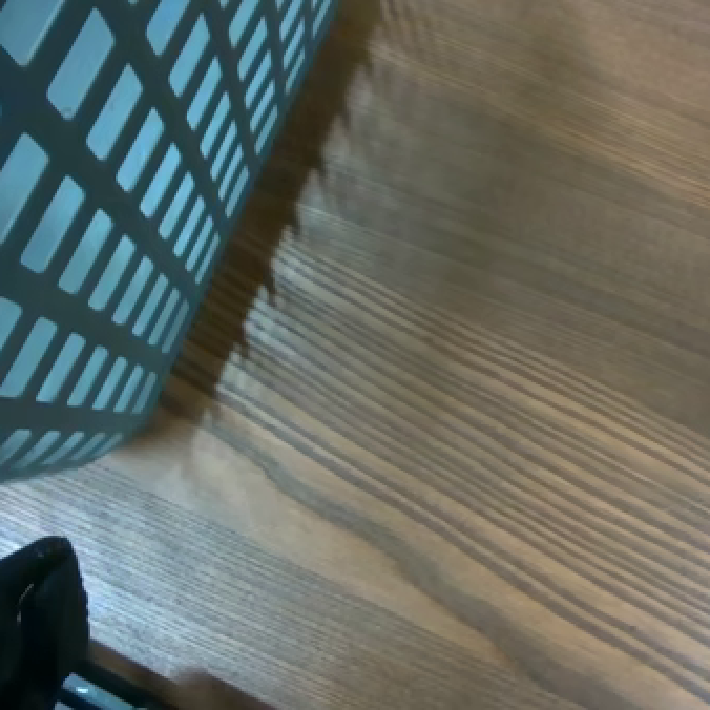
The basket at column 59, row 230: nearer than 200 mm to the end effector's fingertips? Reply YES or NO. -> YES
